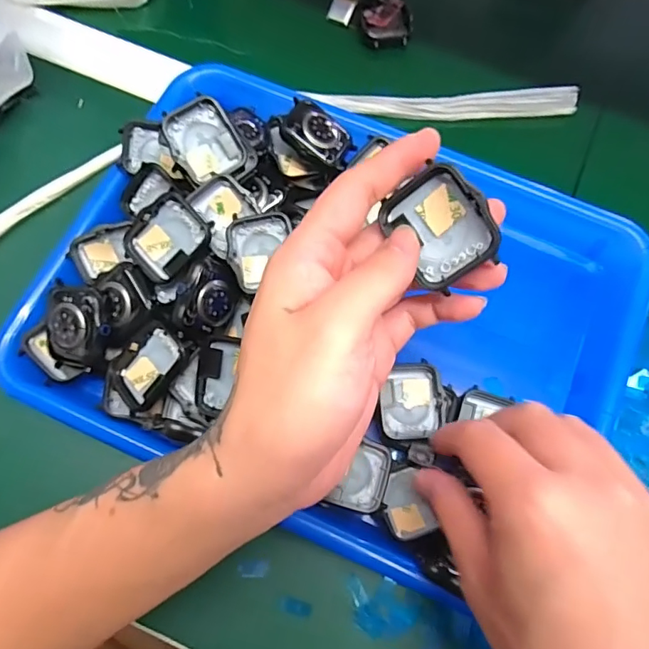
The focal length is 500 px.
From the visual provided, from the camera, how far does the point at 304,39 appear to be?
2443mm

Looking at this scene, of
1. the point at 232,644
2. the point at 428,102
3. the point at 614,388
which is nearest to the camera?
the point at 232,644

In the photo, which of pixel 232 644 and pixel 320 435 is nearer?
pixel 320 435

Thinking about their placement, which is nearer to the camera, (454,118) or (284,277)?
(284,277)

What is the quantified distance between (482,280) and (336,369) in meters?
0.081

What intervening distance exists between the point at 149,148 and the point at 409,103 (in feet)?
0.609

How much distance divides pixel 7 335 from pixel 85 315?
0.171 feet

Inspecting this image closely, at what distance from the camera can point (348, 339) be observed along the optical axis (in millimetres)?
165

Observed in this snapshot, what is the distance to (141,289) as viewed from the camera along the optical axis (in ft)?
0.887

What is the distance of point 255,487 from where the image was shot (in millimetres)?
173

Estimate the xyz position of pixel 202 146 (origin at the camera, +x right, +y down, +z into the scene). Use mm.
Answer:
(-72, -104, 300)

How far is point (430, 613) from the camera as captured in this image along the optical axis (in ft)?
0.865

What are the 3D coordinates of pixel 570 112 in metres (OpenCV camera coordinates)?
(0.182, -0.156, 0.376)

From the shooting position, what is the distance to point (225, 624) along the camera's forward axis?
0.253 meters

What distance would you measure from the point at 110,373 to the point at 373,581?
185mm

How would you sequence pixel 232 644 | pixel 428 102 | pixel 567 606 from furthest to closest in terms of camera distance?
1. pixel 428 102
2. pixel 232 644
3. pixel 567 606

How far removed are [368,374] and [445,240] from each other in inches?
2.89

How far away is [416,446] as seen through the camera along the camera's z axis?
10.49 inches

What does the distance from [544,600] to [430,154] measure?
174mm

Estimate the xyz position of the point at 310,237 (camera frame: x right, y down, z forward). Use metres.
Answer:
(-0.005, -0.033, 0.190)

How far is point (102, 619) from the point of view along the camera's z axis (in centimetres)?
20.5

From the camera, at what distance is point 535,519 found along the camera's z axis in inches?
6.73

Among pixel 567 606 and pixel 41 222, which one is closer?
pixel 567 606
